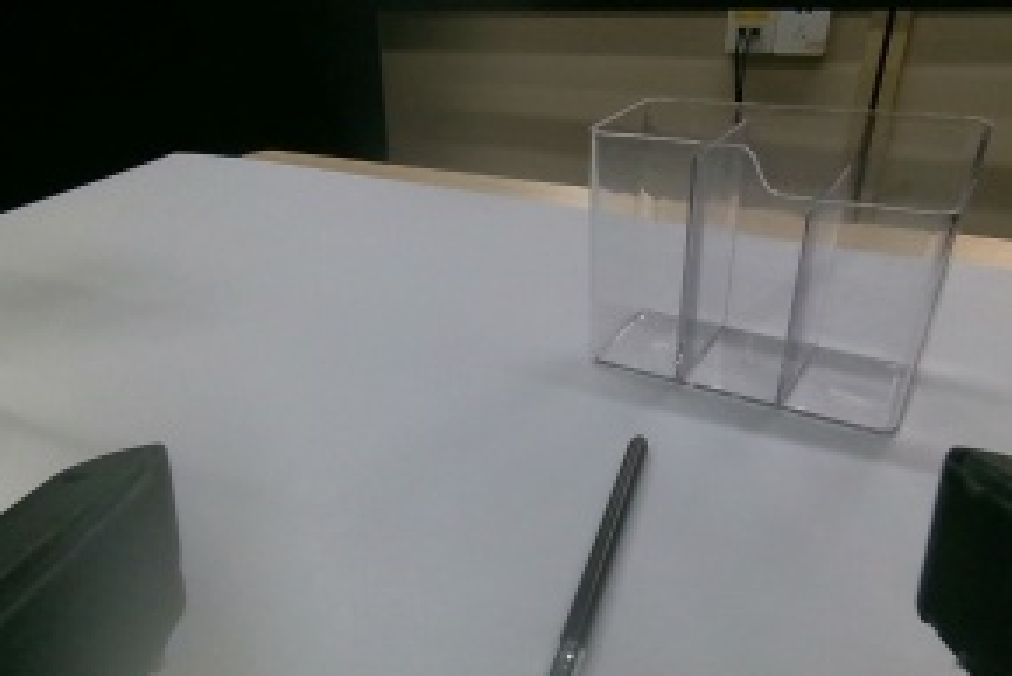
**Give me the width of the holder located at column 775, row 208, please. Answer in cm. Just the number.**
12.5

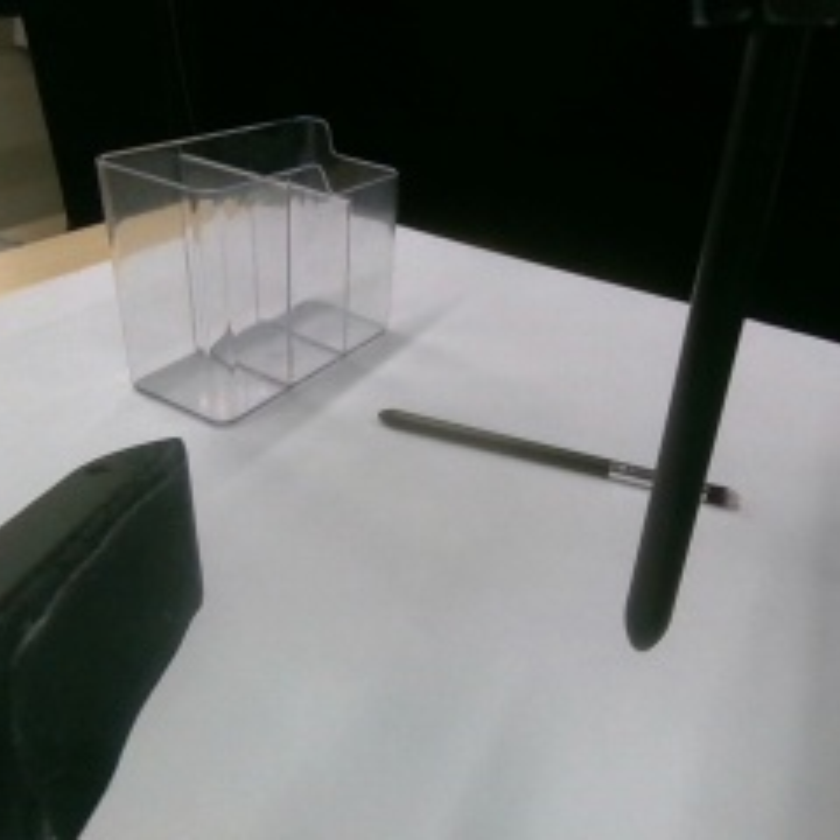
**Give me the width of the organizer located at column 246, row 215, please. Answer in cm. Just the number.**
12.9

